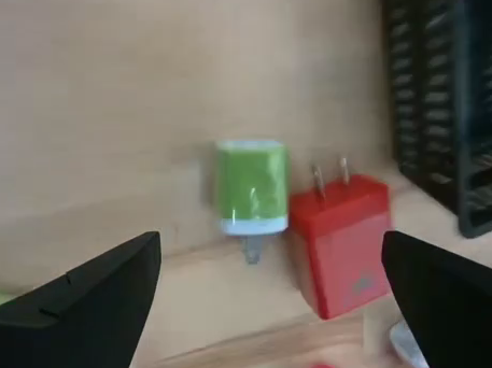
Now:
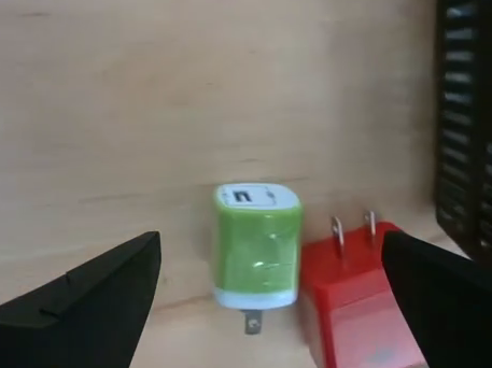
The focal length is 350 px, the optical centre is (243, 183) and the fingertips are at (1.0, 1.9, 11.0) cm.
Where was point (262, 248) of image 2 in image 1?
[256, 180]
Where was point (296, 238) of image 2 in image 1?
[283, 175]
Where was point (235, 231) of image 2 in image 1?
[233, 167]
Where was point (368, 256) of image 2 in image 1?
[344, 195]
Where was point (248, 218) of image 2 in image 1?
[242, 155]
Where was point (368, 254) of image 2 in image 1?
[344, 193]
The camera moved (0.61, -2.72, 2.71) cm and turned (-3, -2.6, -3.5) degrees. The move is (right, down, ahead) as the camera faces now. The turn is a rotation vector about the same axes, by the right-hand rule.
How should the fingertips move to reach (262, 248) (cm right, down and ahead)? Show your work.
Match in image 1: (256, 180)
Lens distortion: small
Without the rotation = (256, 180) rotated by (3, 2.6, 3.5) degrees = (273, 163)
Parallax in y = 163 - 248 = -85 px
Pixels from centre = 163 - 183 = -20 px
Depth = (focal length · move down - pixels from centre · move ahead) / parallax = (350 · (-2.72) - (-20) · 2.71) / (-85) = (-952 - (-54.2)) / (-85) = -897.8 / (-85) = 10.6 cm
Right of the camera = (x - centre x) · depth / focal length = (262 - 243) · 10.6 / 350 = 0.6 cm
Down from the camera = (y - centre y) · depth / focal length = (248 - 183) · 10.6 / 350 = 2.0 cm
From the fingertips = (right, down, depth) - fingertips = (0.6, 2.0, 10.6) - (1.0, 1.9, 11.0) = (-0.4, 0.1, -0.4) cm
Would the fingertips close on that exact spot? yes
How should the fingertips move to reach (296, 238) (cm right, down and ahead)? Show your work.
Match in image 1: (283, 175)
Lens distortion: small
Without the rotation = (283, 175) rotated by (3, 2.6, 3.5) degrees = (300, 159)
Parallax in y = 159 - 238 = -79 px
Pixels from centre = 159 - 183 = -24 px
Depth = (focal length · move down - pixels from centre · move ahead) / parallax = (350 · (-2.72) - (-24) · 2.71) / (-79) = (-952 - (-65.04)) / (-79) = -886.96 / (-79) = 11.2 cm
Right of the camera = (x - centre x) · depth / focal length = (296 - 243) · 11.2 / 350 = 1.7 cm
Down from the camera = (y - centre y) · depth / focal length = (238 - 183) · 11.2 / 350 = 1.8 cm
From the fingertips = (right, down, depth) - fingertips = (1.7, 1.8, 11.2) - (1.0, 1.9, 11.0) = (0.7, -0.1, 0.2) cm
Would the fingertips close on that exact spot? yes
